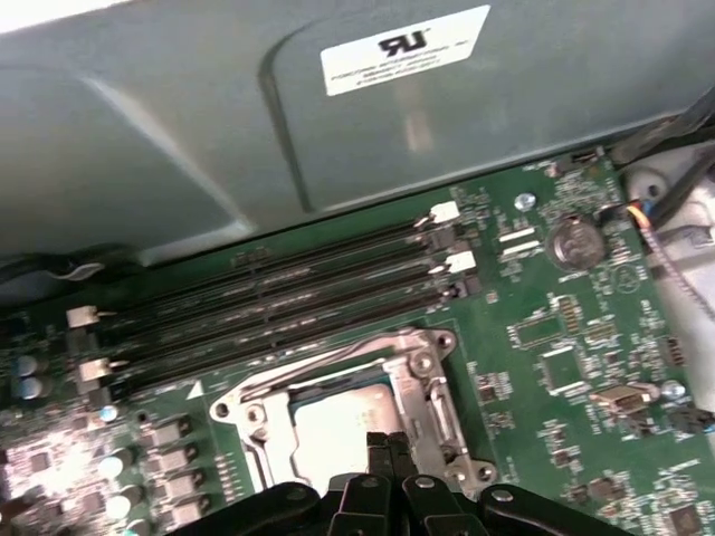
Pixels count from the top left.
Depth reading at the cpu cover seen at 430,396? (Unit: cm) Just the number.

17.7

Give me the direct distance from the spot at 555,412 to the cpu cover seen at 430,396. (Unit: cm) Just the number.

5.5

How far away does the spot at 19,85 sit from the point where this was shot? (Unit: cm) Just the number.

6.4

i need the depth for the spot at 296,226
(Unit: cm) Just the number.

18.8

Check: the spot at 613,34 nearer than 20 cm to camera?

yes

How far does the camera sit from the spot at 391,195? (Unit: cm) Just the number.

18.6

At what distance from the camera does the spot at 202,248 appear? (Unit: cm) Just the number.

18.4

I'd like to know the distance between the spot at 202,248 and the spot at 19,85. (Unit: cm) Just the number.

12.1

